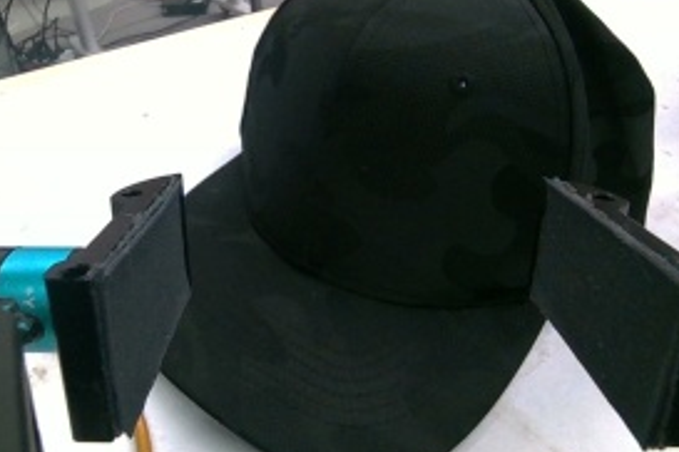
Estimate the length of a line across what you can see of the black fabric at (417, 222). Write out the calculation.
Physical size ~ 15.8 cm
Opposite edges: (249, 89), (540, 321)
Apparent size = sqrt((540 - 249)**2 + (321 - 89)**2) = 372 px
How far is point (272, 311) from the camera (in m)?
0.227
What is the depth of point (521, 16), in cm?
19.4
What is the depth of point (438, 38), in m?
0.197
